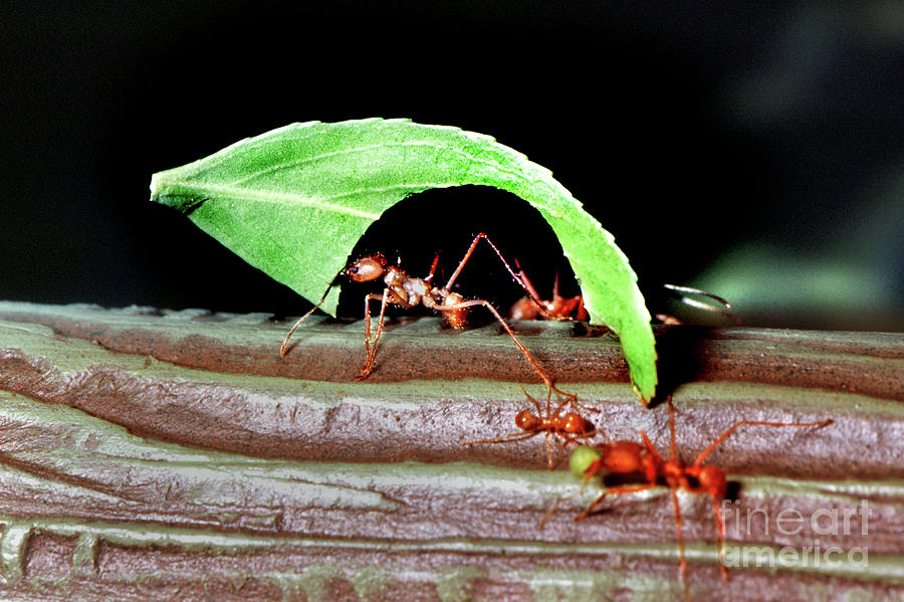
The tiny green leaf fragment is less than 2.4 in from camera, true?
yes
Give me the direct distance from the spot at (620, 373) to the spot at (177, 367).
0.7 in
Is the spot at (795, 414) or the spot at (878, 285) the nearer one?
the spot at (795, 414)
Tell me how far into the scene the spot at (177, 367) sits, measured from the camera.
1.7 in
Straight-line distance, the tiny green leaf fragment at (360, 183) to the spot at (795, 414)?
0.8 in
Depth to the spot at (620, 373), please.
1.6 in
